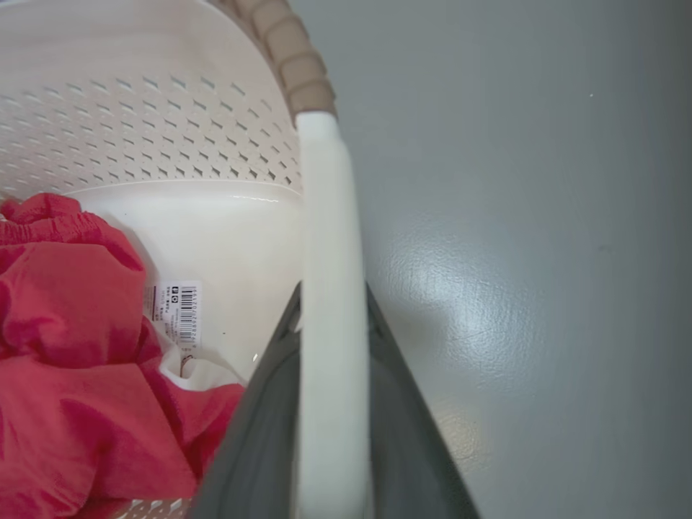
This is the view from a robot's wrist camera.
From the lens, pixel (x=651, y=331) is about 18.9 cm away.
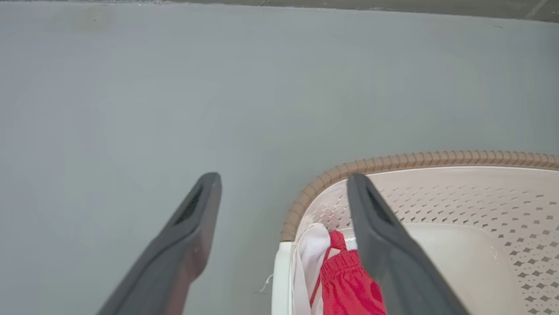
From the lens, pixel (x=126, y=127) is about 38.3 cm away.
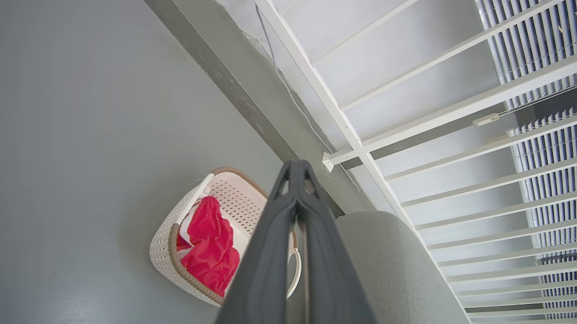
From the lens, pixel (x=136, y=239) is about 40.2 cm away.
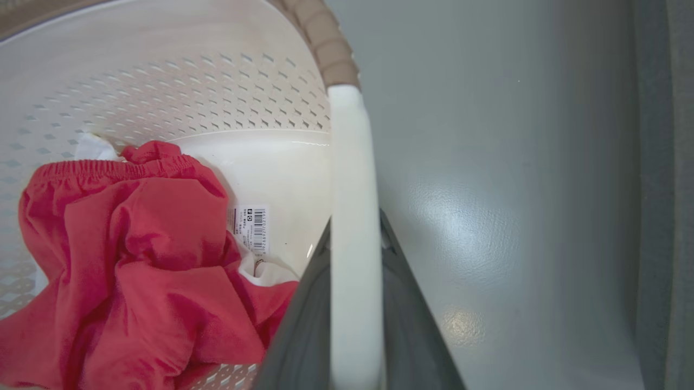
From the lens, pixel (x=569, y=32) is about 19.1 cm away.
